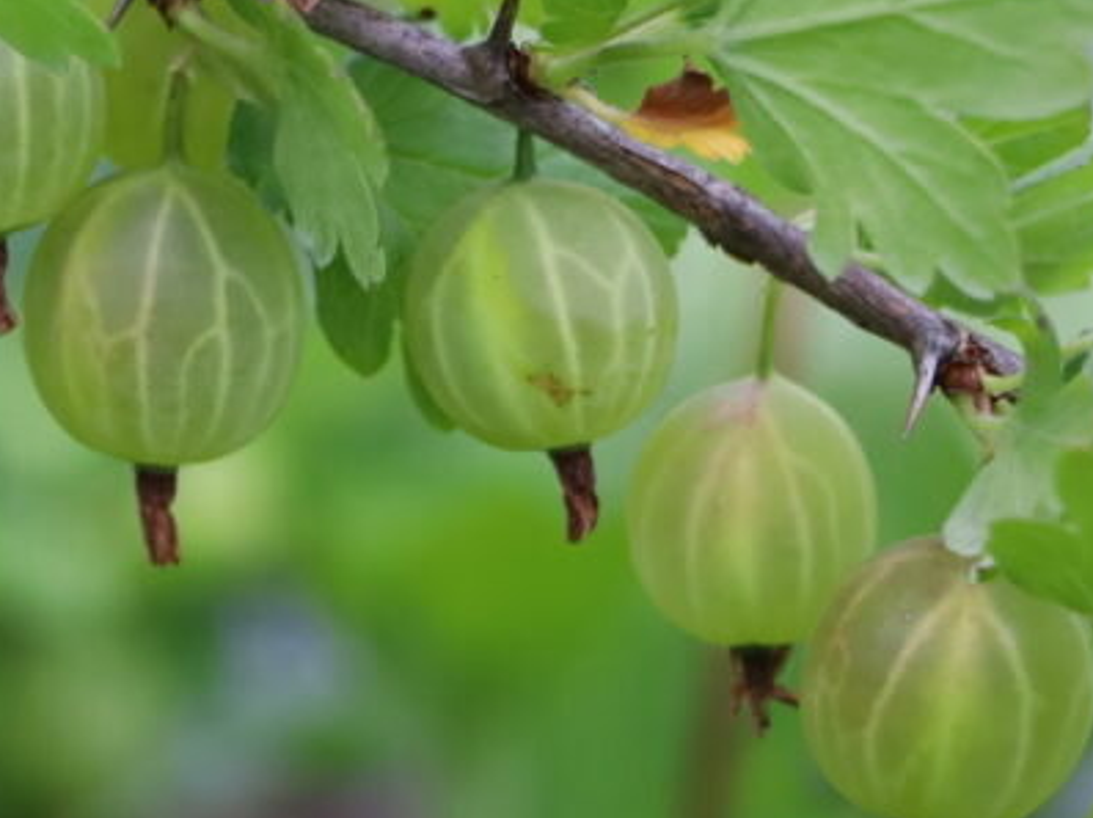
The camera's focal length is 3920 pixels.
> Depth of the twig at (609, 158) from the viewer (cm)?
Around 22.9 cm.
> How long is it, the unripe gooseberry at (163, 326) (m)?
Around 0.023 m.
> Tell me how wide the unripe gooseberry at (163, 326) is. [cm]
Around 1.6 cm.
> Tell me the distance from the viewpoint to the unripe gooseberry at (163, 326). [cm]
Around 22.5 cm.
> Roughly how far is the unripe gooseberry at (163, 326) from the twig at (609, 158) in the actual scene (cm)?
Around 2.8 cm.
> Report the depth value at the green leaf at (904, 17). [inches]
Around 8.6 in.
